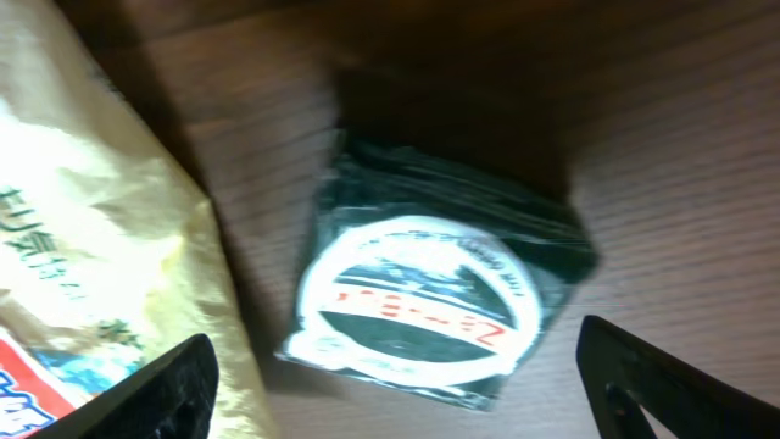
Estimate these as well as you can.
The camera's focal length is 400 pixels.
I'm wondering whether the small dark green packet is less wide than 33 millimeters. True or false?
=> False
